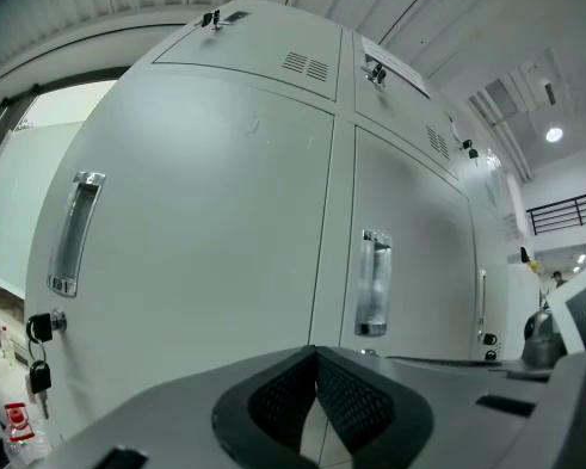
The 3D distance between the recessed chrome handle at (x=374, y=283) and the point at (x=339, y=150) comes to 0.15 m.
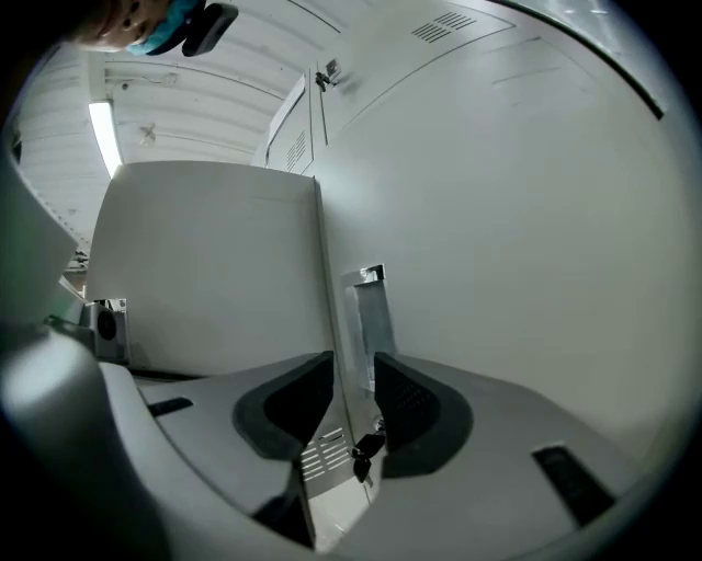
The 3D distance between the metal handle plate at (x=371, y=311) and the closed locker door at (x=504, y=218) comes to 0.12 m.
